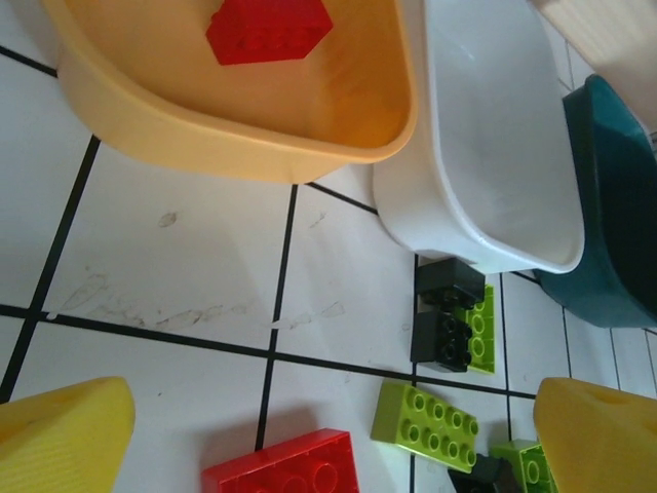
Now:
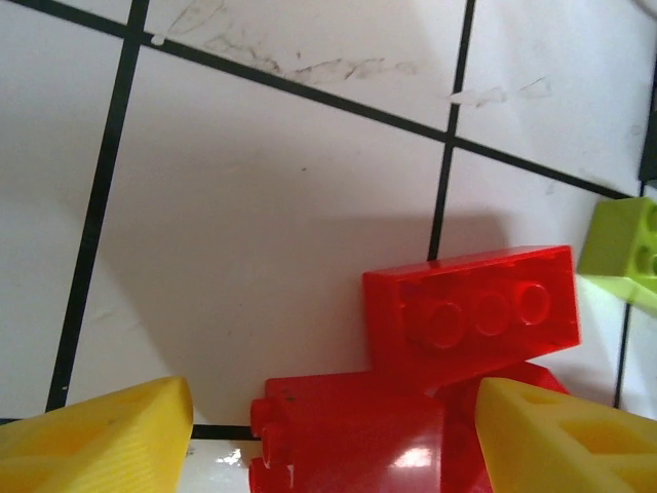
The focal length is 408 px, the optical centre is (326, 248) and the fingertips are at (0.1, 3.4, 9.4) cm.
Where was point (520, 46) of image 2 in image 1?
[320, 283]
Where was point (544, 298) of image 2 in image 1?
[333, 473]
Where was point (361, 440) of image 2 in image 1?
out of view
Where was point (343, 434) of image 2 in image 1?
out of view
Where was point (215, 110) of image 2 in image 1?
[92, 360]
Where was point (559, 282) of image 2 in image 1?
[344, 460]
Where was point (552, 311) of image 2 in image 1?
[339, 483]
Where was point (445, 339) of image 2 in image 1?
out of view
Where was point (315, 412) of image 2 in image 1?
out of view
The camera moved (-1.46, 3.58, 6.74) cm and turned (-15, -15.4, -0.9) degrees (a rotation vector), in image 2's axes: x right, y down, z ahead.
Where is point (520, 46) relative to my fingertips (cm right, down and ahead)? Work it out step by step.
Match in image 1: (320, 283)
Lens distortion: small
Corrected for the turn = (320, 283) rotated by (15, 15.4, 0.9) degrees = (434, 175)
Disparity in y = 175 - 46 = 129 px
Pixels from centre = 175 - 248 = -73 px
Depth = (focal length * move down - pixels from centre * move ahead) / disparity = (408 * 3.58 - (-73) * 6.74) / 129 = (1460.64 - (-492.02)) / 129 = 1952.66 / 129 = 15.1 cm
Right of the camera: about 7.3 cm
Down from the camera: about -7.6 cm
From the fingertips = (right, down, depth) - fingertips = (7.3, -7.6, 15.1) - (0.1, 3.4, 9.4) = (7.2, -11.0, 5.7) cm
Would the fingertips close on that exact spot? no
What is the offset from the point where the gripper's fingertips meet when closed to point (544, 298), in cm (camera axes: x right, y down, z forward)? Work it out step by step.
Match in image 1: (333, 473)
Lens distortion: small
Corrected for the turn = (333, 473) rotated by (15, 15.4, 0.9) degrees = (437, 355)
Disparity in x = 437 - 544 = -107 px
Pixels from centre = 437 - 326 = 111 px
Depth = (focal length * move right - pixels from centre * move ahead) / disparity = (408 * (-1.46) - 111 * 6.74) / (-107) = (-595.68 - 748.14) / (-107) = -1343.82 / (-107) = 12.6 cm
Right of the camera = (x - centre x) * depth / focal length = (544 - 326) * 12.6 / 408 = 6.7 cm
Down from the camera = (y - centre y) * depth / focal length = (298 - 248) * 12.6 / 408 = 1.5 cm
From the fingertips = (right, down, depth) - fingertips = (6.7, 1.5, 12.6) - (0.1, 3.4, 9.4) = (6.6, -1.9, 3.2) cm
Would the fingertips close on that exact spot? no
